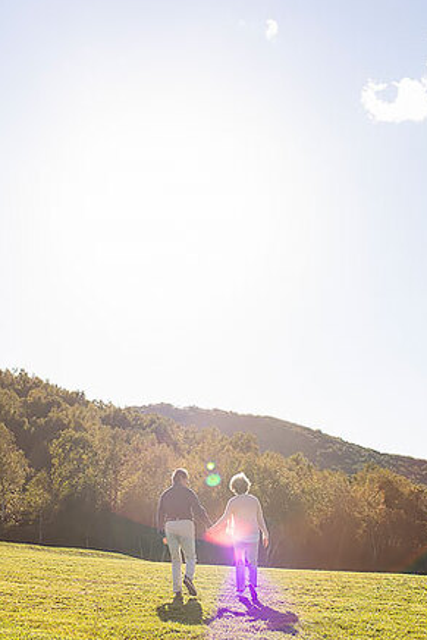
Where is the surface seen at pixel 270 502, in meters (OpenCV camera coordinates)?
(6.37, 20.75, 62.20)

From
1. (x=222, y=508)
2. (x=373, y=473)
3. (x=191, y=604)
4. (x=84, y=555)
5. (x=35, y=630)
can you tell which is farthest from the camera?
(x=373, y=473)

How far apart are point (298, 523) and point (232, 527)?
54.3m

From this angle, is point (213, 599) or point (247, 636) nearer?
point (247, 636)

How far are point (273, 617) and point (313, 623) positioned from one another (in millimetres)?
803

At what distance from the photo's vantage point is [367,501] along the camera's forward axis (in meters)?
65.6

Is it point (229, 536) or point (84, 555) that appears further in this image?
point (84, 555)

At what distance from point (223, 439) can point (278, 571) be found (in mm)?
52953

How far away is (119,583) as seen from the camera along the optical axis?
15.5 metres

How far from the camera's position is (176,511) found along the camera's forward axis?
514 inches

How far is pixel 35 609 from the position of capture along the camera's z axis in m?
10.8

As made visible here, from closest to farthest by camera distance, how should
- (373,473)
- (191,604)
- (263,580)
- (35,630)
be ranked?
(35,630)
(191,604)
(263,580)
(373,473)

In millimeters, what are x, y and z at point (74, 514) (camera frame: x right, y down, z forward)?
(-17018, 24142, 67463)

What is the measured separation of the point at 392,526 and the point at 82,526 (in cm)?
3763

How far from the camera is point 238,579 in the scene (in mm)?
12571

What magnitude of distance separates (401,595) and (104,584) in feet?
28.1

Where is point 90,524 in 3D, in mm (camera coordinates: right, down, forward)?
(-14966, 25255, 67008)

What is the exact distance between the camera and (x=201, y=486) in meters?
60.1

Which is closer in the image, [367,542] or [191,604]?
[191,604]

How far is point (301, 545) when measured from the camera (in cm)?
6449

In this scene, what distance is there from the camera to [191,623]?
10.4 metres

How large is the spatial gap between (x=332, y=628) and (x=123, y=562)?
1572 cm

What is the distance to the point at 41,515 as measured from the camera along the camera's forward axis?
212ft
